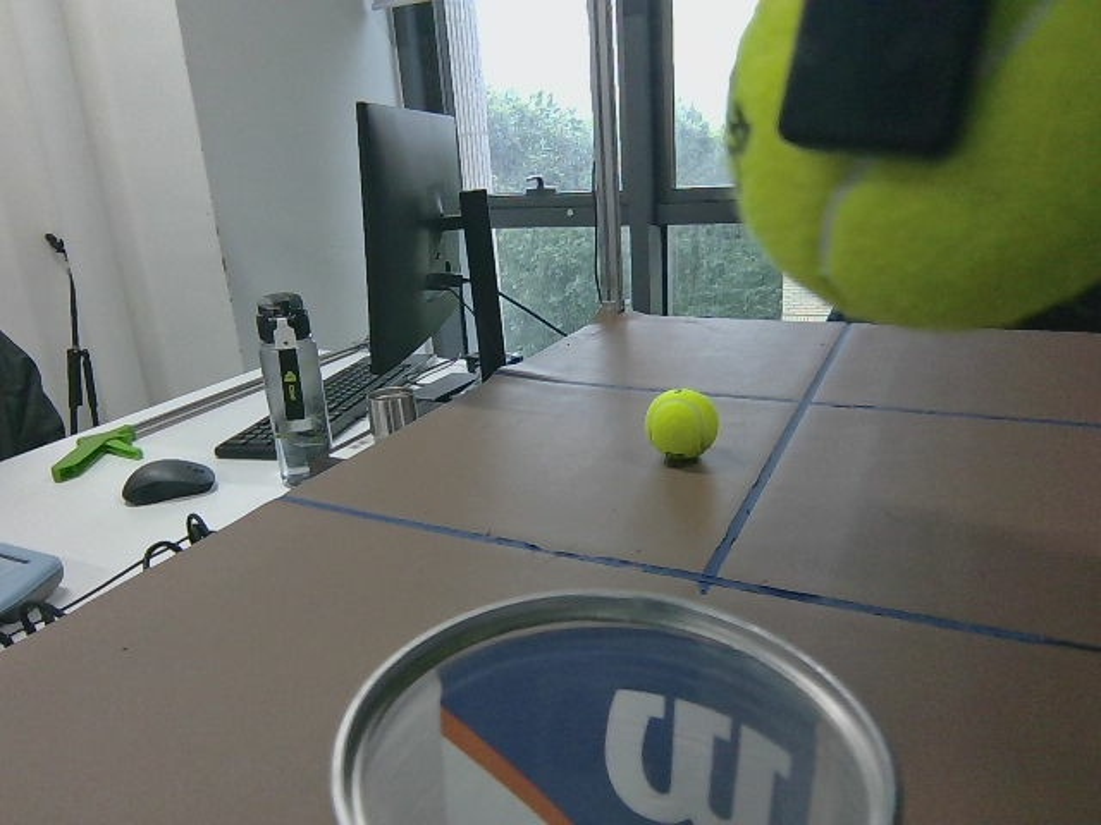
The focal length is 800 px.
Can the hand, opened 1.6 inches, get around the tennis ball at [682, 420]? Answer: no
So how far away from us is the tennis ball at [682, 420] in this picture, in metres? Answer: The camera is 0.728 metres from the tennis ball at [682, 420].
